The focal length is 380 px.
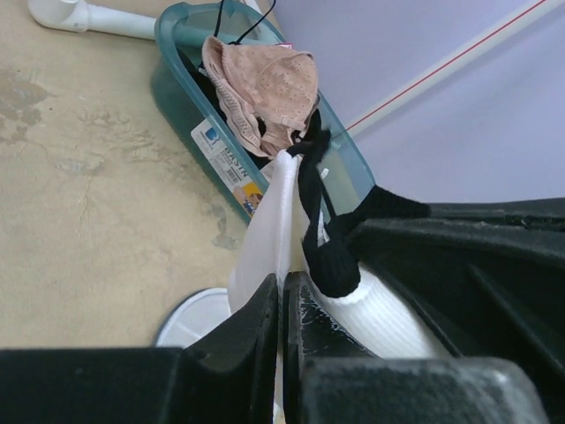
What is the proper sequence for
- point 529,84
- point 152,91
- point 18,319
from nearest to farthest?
point 18,319
point 152,91
point 529,84

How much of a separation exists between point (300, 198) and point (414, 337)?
0.208ft

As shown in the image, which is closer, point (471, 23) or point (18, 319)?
point (18, 319)

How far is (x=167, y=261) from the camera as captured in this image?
0.393 m

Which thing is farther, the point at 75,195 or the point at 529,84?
the point at 529,84

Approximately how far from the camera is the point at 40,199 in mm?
333

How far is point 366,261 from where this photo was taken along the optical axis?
0.123 meters

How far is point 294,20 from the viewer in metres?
0.783

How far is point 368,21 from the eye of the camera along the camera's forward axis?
2.260 ft

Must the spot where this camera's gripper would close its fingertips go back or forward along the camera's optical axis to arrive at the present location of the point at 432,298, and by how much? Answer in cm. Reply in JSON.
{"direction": "back", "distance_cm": 3.3}

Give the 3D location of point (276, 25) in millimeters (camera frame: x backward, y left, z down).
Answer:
(-781, 11, -383)

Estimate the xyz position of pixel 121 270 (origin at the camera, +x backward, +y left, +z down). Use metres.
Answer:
(-0.357, 0.147, 0.054)

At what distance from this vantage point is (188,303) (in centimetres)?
38.3

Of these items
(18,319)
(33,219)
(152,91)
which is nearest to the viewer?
(18,319)

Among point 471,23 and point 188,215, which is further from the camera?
point 471,23

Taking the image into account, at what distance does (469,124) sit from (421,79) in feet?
0.458

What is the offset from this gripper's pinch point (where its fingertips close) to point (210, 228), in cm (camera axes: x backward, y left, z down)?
(-29.9, 8.5, -0.7)

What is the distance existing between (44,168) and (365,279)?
1.081 feet

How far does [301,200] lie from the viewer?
0.145 metres

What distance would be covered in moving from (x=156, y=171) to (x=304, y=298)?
349 millimetres

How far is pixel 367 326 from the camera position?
0.390 feet

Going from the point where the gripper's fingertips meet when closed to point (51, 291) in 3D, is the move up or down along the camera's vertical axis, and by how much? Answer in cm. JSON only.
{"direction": "down", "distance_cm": 3.7}

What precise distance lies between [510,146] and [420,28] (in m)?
0.251

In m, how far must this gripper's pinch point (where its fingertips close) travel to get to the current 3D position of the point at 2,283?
0.256

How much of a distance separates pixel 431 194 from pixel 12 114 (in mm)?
607

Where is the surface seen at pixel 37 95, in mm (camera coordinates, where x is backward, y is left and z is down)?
(-366, 227, -108)

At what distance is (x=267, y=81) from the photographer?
0.511 meters
